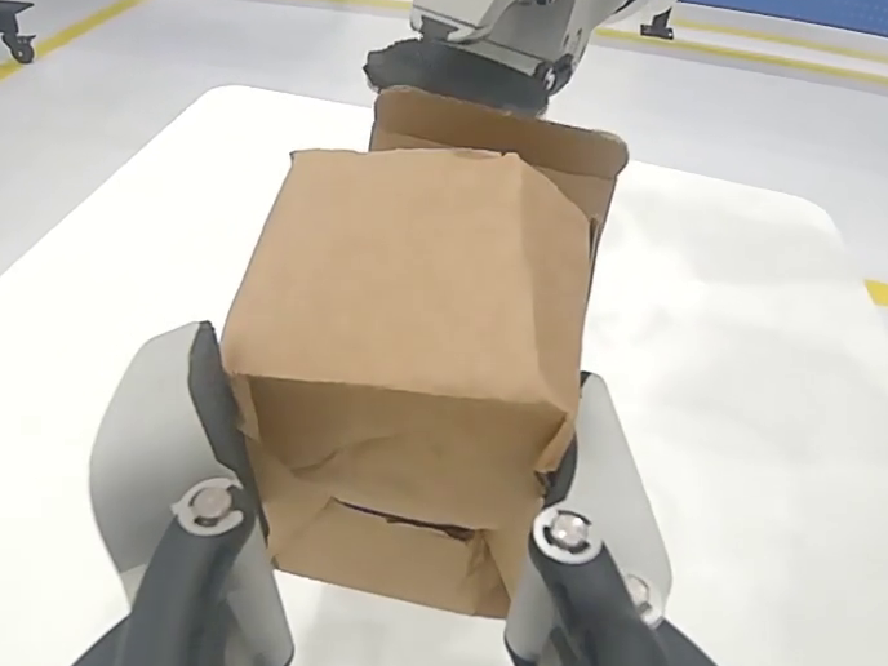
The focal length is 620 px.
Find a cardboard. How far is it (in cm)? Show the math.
Pixel: (402, 342)
Opposite edges: (234, 303), (577, 384)
Size in pixels = sqrt((577 - 234)**2 + (384 - 303)**2) = 352 px
Real size ~ 6.5 cm
Depth = focal length * real size / size in pixels = 620 * 6.5 / 352 = 11.4 cm
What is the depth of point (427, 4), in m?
0.17
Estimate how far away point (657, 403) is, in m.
0.36
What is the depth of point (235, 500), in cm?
9.0
